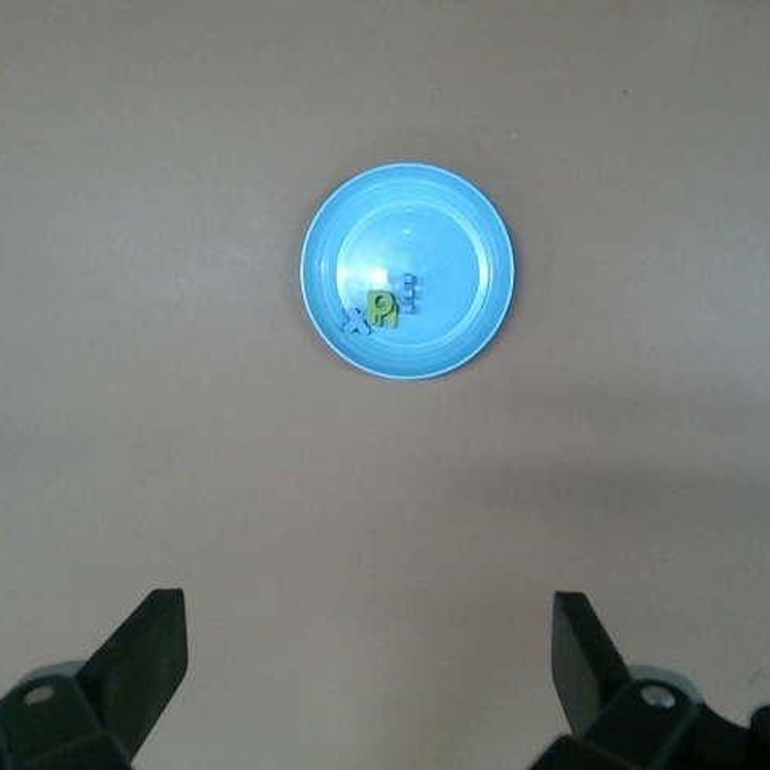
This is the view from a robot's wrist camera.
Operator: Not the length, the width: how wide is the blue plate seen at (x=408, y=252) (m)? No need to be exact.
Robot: 0.20 m
